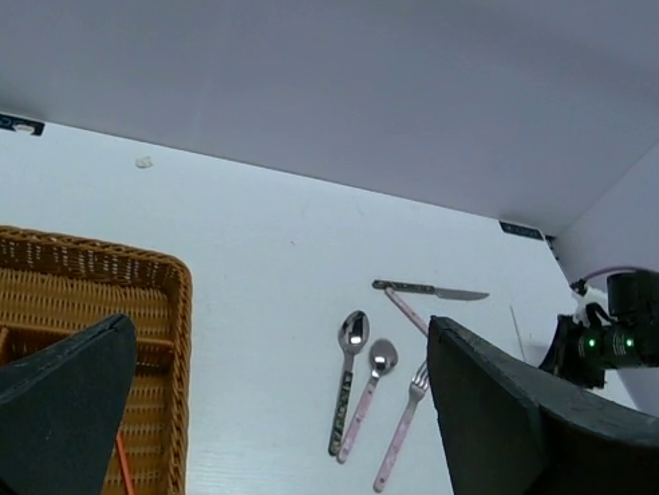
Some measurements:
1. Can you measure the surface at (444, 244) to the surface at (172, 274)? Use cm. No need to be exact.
53 centimetres
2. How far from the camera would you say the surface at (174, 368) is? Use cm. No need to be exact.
55 centimetres
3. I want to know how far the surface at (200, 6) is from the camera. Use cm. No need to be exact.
71 centimetres
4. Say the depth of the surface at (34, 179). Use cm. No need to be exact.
71 centimetres
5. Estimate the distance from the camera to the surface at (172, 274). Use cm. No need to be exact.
64 centimetres
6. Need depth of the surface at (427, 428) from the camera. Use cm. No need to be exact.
70 centimetres
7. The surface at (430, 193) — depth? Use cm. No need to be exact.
104 centimetres
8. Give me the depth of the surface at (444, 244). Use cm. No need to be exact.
98 centimetres
